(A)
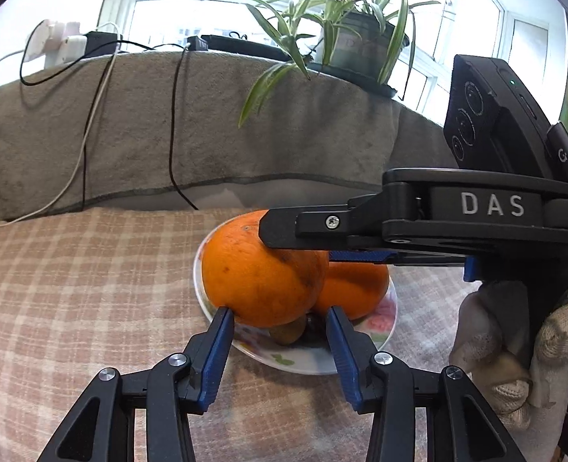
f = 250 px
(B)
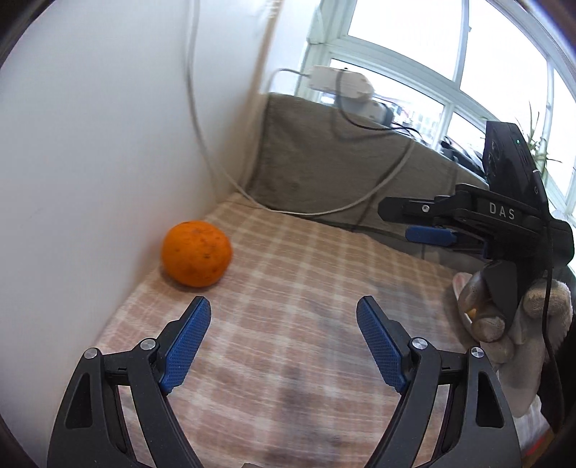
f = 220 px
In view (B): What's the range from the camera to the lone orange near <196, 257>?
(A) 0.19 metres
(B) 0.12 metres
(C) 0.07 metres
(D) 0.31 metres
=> A
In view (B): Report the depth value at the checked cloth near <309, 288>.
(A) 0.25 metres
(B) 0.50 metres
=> A
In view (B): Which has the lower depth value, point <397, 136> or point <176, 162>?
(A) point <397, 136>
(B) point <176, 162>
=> B
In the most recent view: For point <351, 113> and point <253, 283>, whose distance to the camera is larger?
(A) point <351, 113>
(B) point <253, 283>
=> A
